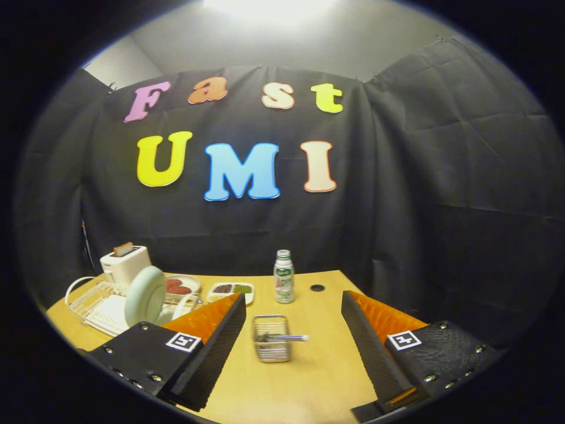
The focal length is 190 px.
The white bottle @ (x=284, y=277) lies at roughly 21 inches from the camera.
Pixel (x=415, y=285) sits 27 inches from the camera.
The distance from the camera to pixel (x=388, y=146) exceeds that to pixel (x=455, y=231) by 13 inches.
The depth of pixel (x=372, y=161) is 37 inches.
